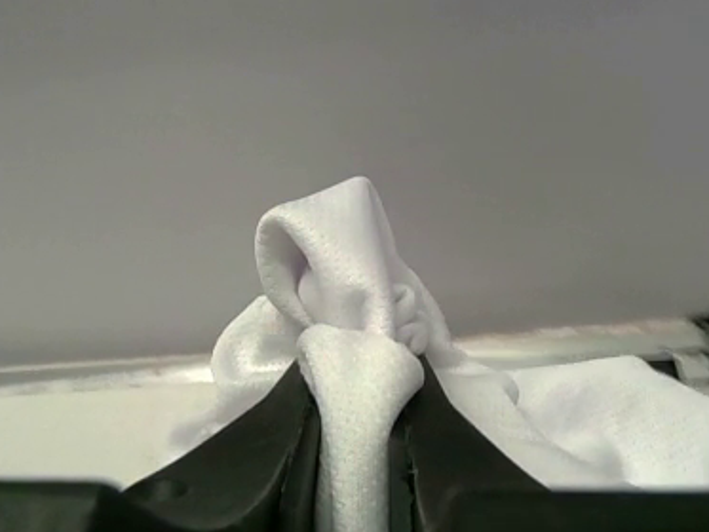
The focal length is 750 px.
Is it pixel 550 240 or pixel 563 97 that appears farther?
pixel 550 240

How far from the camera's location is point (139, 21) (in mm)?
410

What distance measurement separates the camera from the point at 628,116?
1.477 feet

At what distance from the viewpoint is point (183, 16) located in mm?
406

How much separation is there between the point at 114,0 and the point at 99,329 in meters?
0.352

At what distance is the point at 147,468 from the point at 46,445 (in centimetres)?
9.9

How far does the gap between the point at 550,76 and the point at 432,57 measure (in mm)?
71

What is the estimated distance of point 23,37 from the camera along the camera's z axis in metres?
0.422

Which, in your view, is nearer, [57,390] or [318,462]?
[318,462]

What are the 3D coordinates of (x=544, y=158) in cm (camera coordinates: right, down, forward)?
(12.5, -7.0, 48.3)

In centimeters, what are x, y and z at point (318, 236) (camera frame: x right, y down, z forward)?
(-0.6, -0.5, 12.5)

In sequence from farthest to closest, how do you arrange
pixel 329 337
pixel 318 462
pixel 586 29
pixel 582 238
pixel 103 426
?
1. pixel 103 426
2. pixel 582 238
3. pixel 586 29
4. pixel 329 337
5. pixel 318 462

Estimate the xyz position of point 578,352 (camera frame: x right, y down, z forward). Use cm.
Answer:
(19.3, 7.4, 62.9)

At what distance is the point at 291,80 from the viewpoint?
1.439ft

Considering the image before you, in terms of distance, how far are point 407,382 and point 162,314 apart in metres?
0.570

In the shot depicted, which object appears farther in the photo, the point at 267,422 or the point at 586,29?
the point at 586,29

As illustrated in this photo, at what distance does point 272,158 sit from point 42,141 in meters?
0.146

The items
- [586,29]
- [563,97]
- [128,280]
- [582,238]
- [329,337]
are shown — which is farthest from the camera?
[128,280]

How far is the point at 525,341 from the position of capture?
644 millimetres

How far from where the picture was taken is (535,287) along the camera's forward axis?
604mm

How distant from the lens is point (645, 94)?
0.434 meters

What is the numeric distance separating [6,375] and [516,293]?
18.96 inches

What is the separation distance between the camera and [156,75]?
0.439 metres
